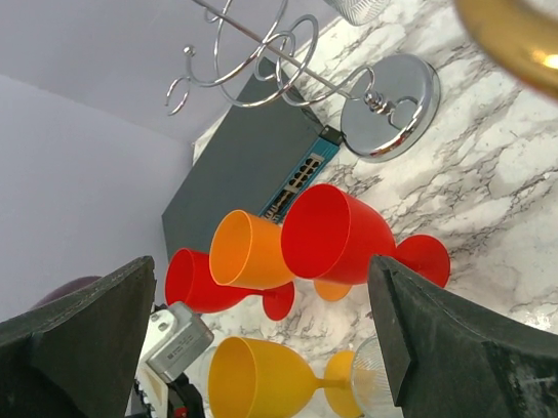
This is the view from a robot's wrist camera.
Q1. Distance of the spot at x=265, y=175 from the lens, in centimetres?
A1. 65.5 cm

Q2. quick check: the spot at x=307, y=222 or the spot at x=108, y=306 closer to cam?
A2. the spot at x=108, y=306

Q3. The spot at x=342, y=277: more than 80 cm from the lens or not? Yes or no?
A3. no

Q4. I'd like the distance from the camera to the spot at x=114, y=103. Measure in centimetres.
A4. 93.9 cm

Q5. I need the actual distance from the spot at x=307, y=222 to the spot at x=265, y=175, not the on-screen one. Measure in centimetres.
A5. 28.4 cm

